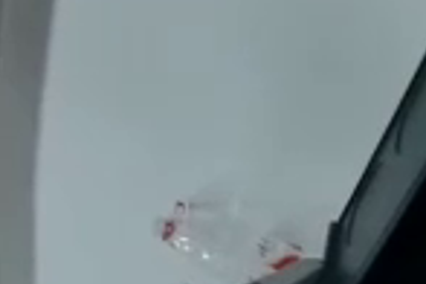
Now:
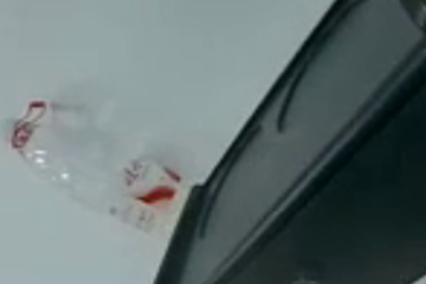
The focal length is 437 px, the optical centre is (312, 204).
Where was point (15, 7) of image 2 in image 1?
[159, 125]
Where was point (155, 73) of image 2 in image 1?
[274, 163]
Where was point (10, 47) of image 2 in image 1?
[155, 158]
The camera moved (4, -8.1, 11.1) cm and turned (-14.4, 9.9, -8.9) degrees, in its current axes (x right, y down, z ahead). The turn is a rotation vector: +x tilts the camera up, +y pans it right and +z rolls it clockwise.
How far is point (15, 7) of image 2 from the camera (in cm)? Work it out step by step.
Match in image 1: (159, 125)
Lens distortion: too large to triangulate
Depth ≈ 41.4 cm
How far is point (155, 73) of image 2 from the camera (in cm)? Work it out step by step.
Match in image 1: (274, 163)
Lens distortion: too large to triangulate
Depth ≈ 47.7 cm
